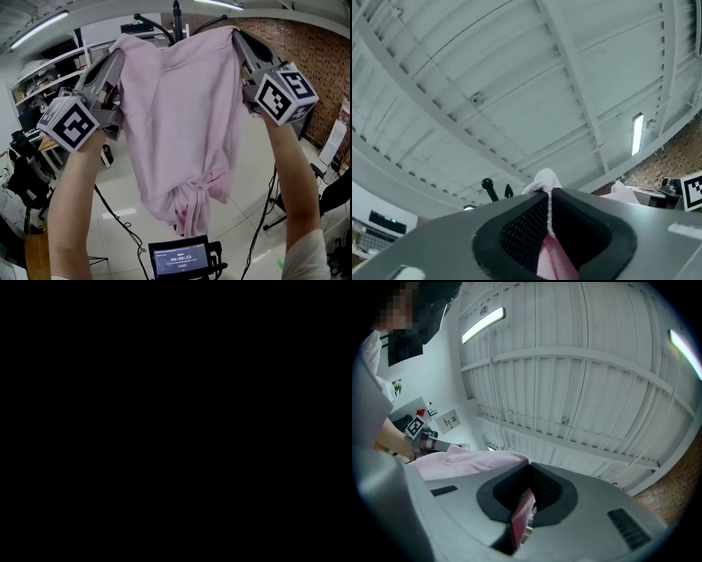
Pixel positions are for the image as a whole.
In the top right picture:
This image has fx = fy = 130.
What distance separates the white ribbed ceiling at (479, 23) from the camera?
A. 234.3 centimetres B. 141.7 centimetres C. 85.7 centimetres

C

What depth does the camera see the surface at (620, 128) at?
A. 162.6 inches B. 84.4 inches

B

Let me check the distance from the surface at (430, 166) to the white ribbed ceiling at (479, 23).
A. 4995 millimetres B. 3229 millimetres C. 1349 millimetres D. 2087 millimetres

D

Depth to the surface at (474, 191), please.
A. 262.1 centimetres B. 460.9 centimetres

A

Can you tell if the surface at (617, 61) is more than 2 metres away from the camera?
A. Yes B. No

B

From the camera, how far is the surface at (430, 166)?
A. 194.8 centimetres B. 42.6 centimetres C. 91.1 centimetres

A

